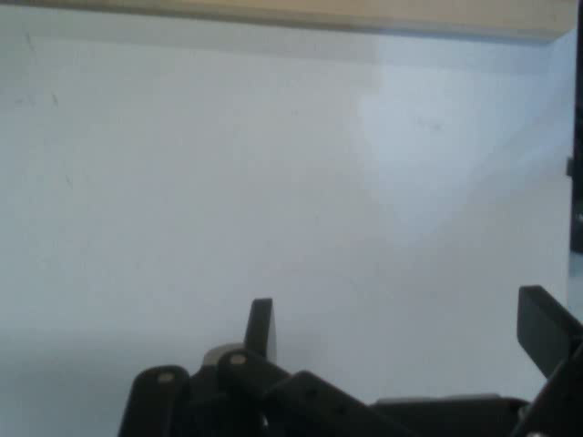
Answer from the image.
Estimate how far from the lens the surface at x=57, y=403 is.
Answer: Approximately 0.339 m.
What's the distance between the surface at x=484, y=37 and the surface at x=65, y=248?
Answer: Approximately 0.296 m.
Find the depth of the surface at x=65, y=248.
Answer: Approximately 0.337 m.
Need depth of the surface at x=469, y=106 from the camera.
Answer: Approximately 0.360 m.
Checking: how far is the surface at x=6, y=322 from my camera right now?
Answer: Approximately 0.335 m.
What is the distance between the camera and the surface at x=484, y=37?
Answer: Approximately 0.360 m.
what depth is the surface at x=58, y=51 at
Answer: Approximately 0.333 m.
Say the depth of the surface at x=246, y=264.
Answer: Approximately 0.349 m.
